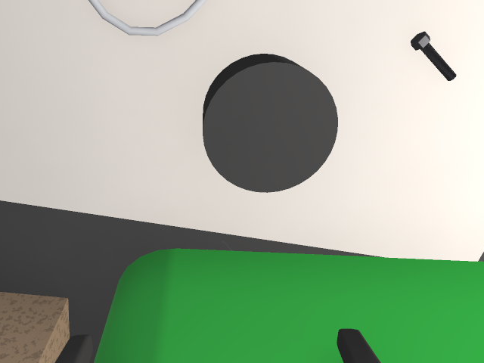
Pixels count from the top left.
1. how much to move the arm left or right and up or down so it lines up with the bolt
0.093 m right; 0.099 m up
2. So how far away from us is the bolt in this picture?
approximately 0.159 m
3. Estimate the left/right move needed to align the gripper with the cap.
0.021 m right
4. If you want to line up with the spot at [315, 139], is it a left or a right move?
right
